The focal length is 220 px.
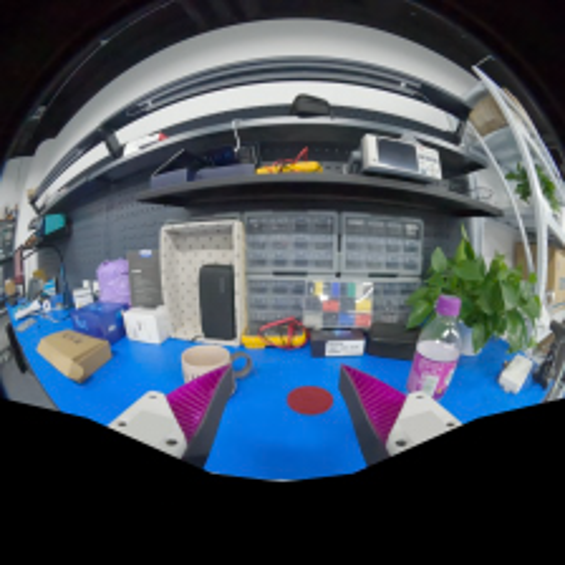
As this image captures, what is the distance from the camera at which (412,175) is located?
41.4cm

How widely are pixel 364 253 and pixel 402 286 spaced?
0.552ft

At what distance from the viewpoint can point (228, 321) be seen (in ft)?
1.968

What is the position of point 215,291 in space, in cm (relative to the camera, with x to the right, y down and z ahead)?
(-18.4, 2.6, 58.2)

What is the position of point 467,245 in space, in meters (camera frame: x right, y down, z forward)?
(0.548, -0.106, 0.471)

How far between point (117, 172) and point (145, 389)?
91.4cm

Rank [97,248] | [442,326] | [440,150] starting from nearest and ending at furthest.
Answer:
[442,326]
[440,150]
[97,248]

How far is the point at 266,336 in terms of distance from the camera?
587 millimetres

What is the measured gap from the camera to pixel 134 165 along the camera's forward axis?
663mm

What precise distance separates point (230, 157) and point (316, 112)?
32.1 cm

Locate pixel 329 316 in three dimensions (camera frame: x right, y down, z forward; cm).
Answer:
(12.6, 9.6, 59.4)

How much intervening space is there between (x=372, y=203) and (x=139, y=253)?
0.840m

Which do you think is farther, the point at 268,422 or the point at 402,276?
the point at 402,276

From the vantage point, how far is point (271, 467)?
218 millimetres

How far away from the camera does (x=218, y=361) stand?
1.377 ft

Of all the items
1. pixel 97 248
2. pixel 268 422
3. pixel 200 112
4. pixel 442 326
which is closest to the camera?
pixel 442 326

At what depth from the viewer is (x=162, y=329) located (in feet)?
1.958

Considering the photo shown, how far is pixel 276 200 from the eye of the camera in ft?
2.528

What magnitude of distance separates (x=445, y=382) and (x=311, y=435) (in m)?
0.217

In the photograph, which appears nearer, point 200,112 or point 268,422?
point 268,422

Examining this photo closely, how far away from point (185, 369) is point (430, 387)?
37.6cm

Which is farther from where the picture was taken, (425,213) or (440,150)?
(425,213)

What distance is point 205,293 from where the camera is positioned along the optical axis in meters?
0.587
